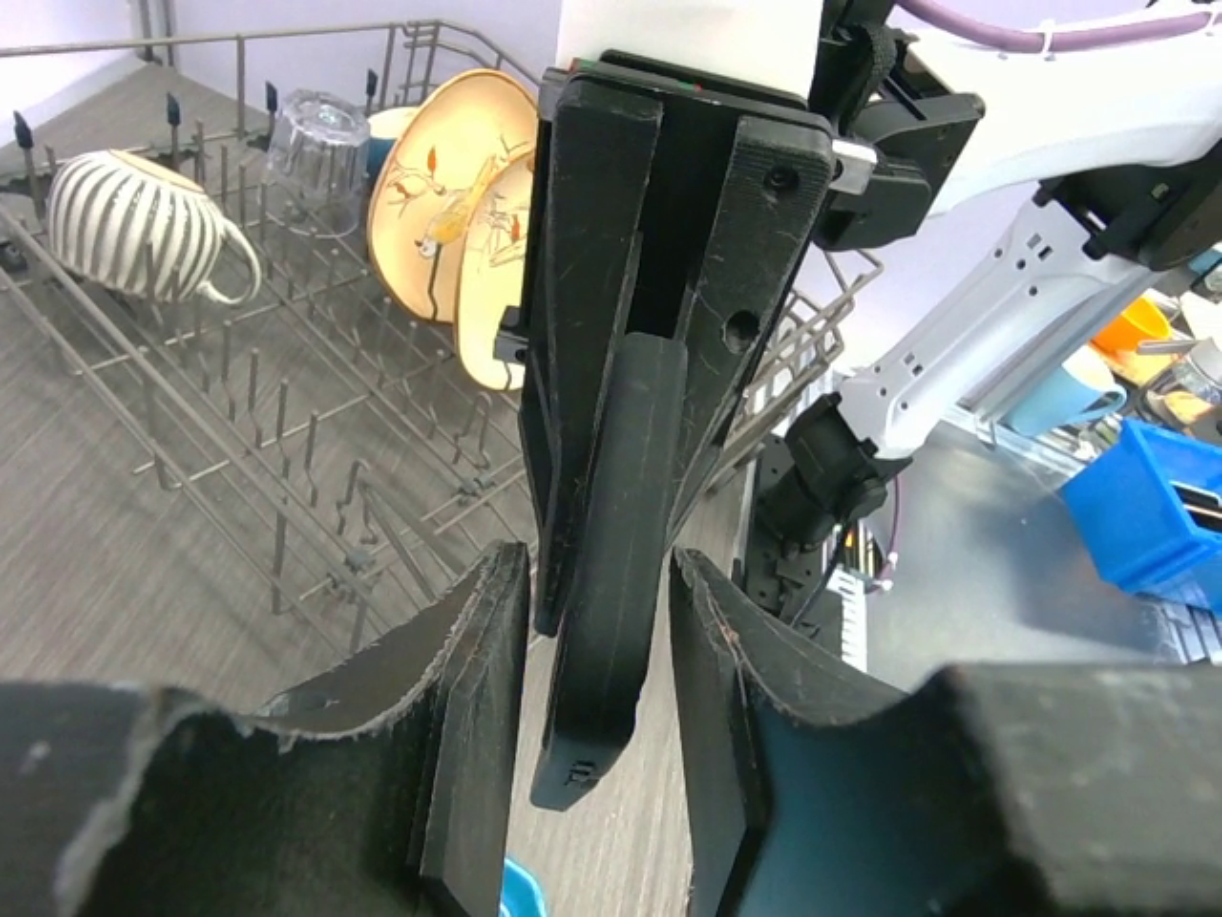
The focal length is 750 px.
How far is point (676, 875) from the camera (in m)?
0.469
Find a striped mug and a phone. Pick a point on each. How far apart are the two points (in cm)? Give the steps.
Striped mug: pixel (144, 226), depth ~ 47.2 cm
Phone: pixel (611, 574), depth ~ 11.3 cm
Offset in the image plane ~ 34.2 cm
Depth offset = 47.2 - 11.3 = 35.9 cm
Total distance = sqrt(offset in the image plane**2 + depth offset**2) = sqrt(34.2**2 + 35.9**2) = 49.6 cm
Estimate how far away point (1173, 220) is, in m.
0.392
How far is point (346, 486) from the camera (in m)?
0.549
